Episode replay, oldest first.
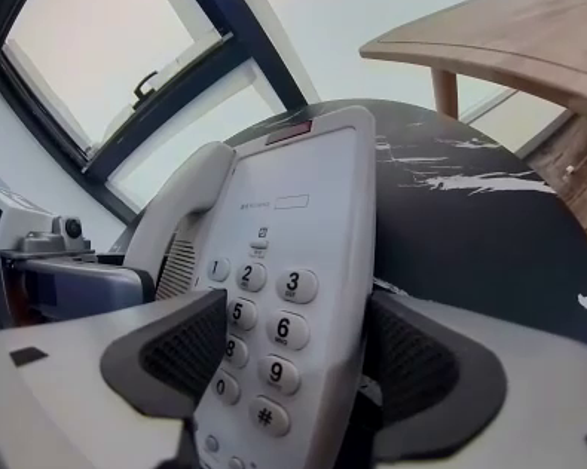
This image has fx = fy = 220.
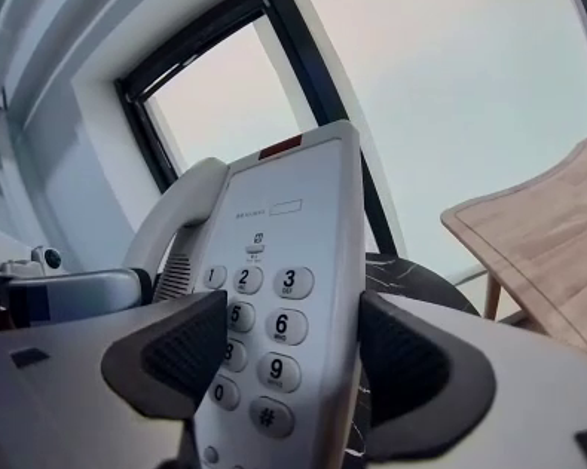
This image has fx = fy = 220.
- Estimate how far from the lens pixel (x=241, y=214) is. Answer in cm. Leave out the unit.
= 11.9
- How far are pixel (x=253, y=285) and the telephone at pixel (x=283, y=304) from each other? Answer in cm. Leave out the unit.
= 1.8
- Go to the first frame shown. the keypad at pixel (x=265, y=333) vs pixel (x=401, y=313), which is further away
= keypad at pixel (x=265, y=333)
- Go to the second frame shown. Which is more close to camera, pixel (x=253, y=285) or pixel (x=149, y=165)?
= pixel (x=253, y=285)
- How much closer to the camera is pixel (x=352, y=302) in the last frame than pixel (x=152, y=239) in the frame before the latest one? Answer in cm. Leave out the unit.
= 2.6
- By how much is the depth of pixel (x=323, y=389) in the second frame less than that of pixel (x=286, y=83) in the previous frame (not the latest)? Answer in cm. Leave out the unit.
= 53.4
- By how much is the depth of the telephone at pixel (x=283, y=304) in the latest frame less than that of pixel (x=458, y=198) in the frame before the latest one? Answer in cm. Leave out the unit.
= 2.5
